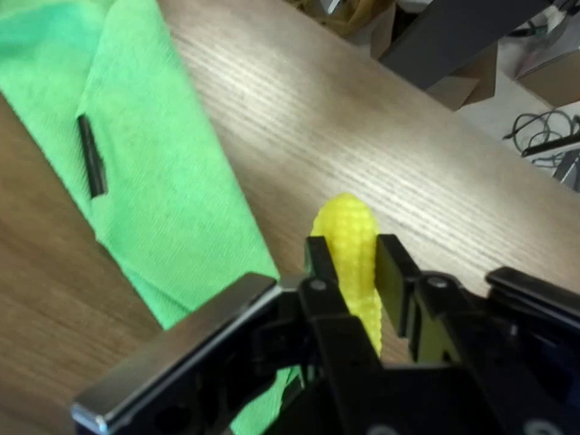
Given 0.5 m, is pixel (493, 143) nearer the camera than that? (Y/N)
Y
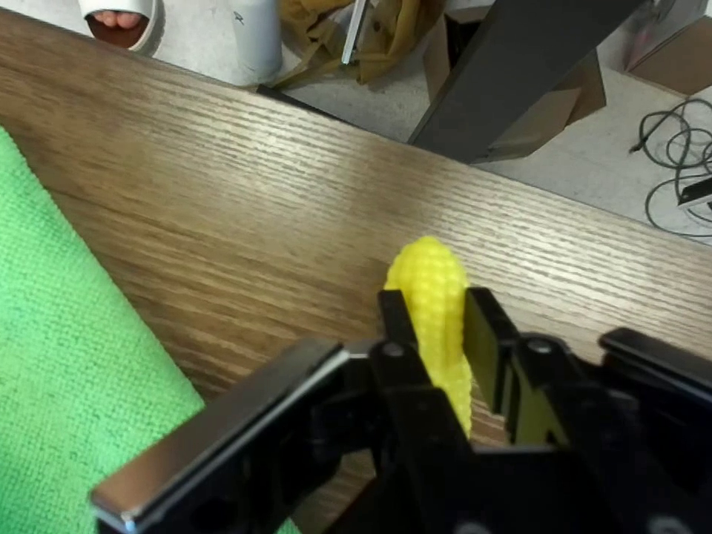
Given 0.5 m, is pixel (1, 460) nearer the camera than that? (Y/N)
Y
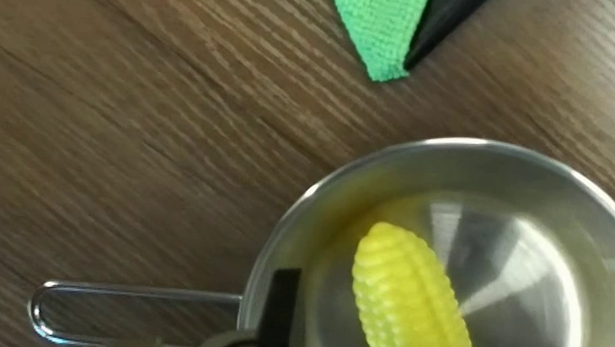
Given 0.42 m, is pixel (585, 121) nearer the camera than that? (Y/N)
Y
